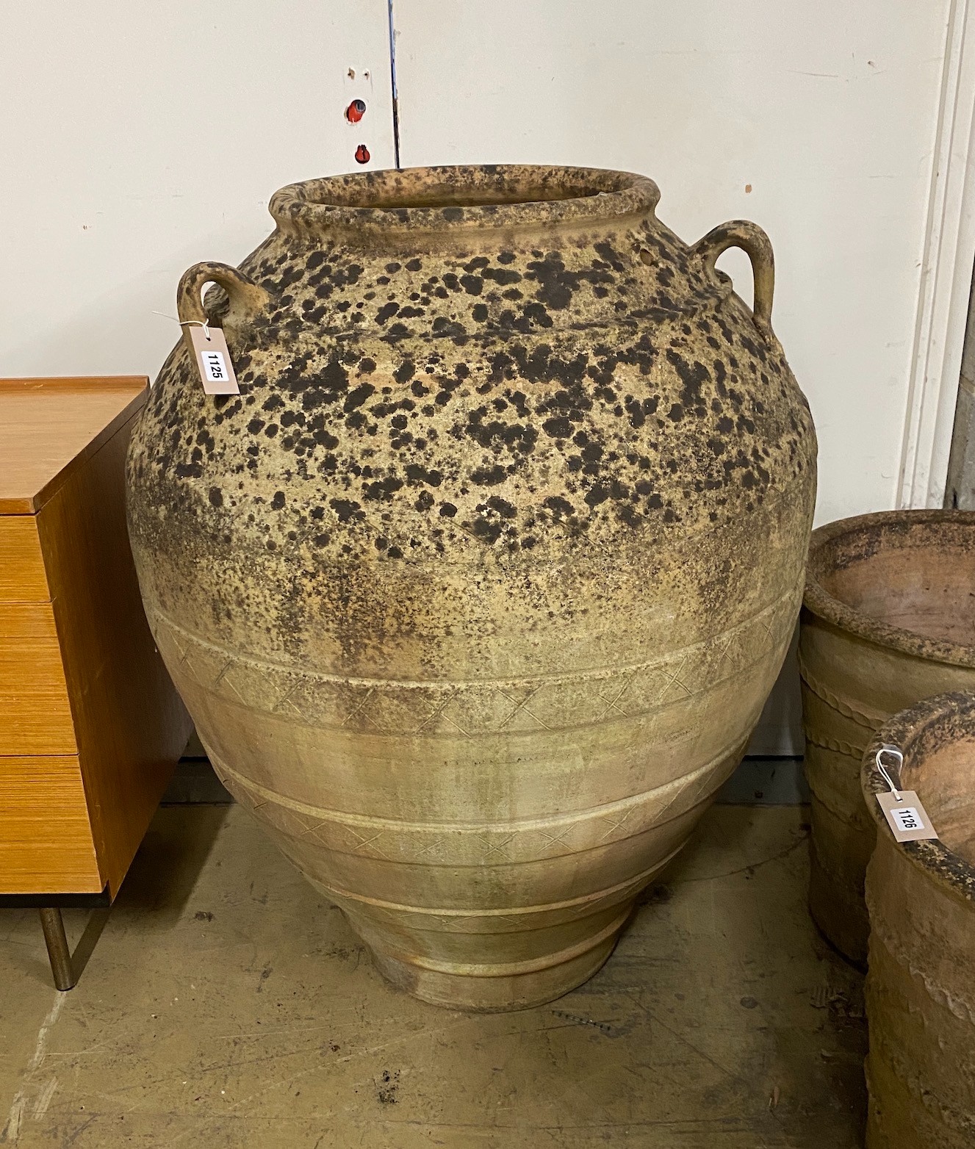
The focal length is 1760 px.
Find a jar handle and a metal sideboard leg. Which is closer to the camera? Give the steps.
Jar handle: pixel (754, 254), depth: about 210.1 cm
Metal sideboard leg: pixel (58, 948), depth: about 243.4 cm
Comparison: 210.1 < 243.4
Answer: jar handle
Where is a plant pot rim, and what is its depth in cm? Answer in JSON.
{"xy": [462, 199], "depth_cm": 227.5}
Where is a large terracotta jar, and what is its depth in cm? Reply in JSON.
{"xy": [480, 552], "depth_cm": 186.2}
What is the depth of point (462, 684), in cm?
190.5
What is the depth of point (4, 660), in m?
2.231
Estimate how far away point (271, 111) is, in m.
2.570
